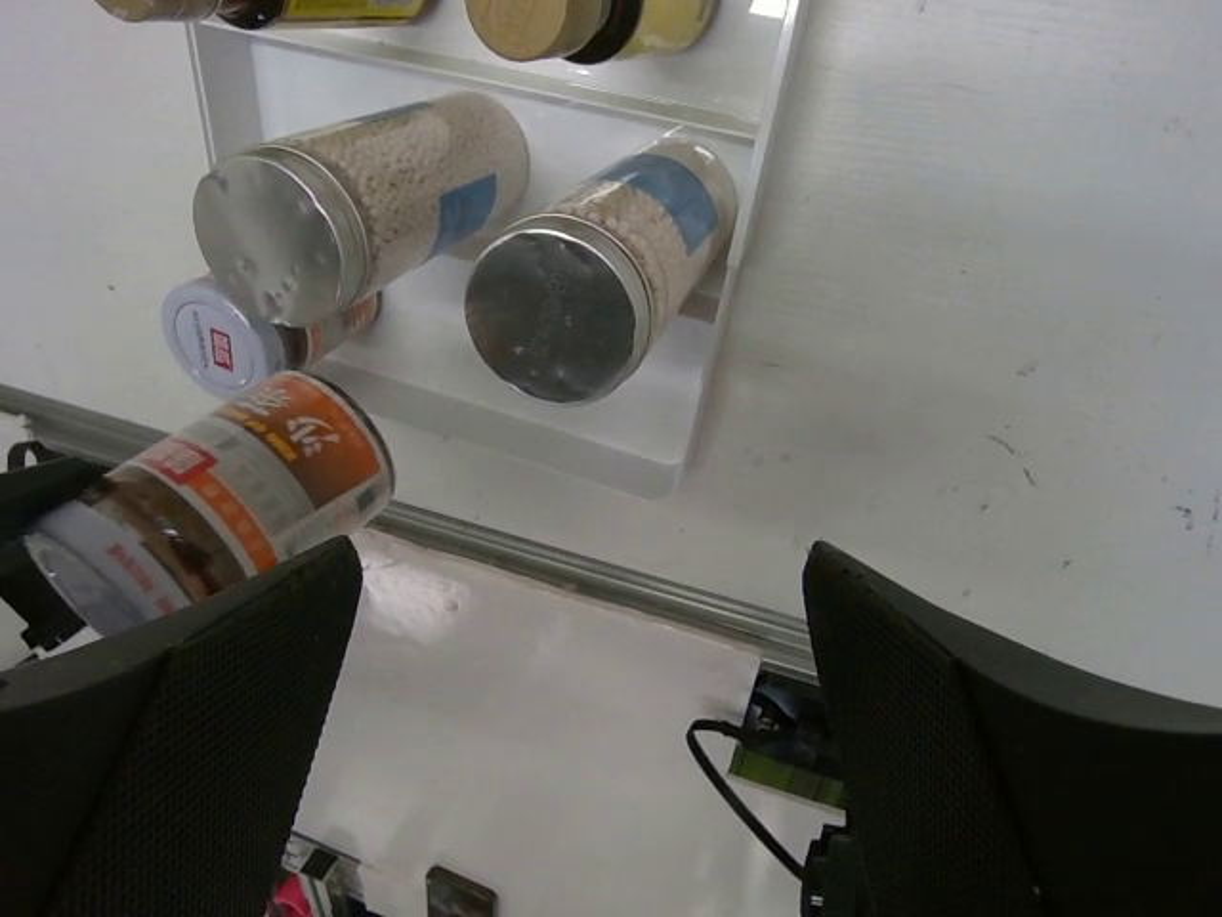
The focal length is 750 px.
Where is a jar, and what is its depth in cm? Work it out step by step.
Pixel: (312, 218)
Edges: (335, 126), (397, 276)
Size in the image = sqrt((397 - 335)**2 + (276 - 126)**2) = 162 px
Real size ~ 5.5 cm
Distance = focal length * real size / size in the image = 750 * 5.5 / 162 = 25.5 cm
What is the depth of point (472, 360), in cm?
42.5
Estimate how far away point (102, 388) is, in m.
0.558
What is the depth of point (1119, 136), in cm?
28.0
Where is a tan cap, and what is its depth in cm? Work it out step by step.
Pixel: (562, 37)
Edges: (476, 30), (596, 30)
Size in the image = 596 - 476 = 120 px
Real size ~ 3.2 cm
Distance = focal length * real size / size in the image = 750 * 3.2 / 120 = 20.0 cm
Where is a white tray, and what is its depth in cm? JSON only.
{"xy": [270, 85], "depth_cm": 37.6}
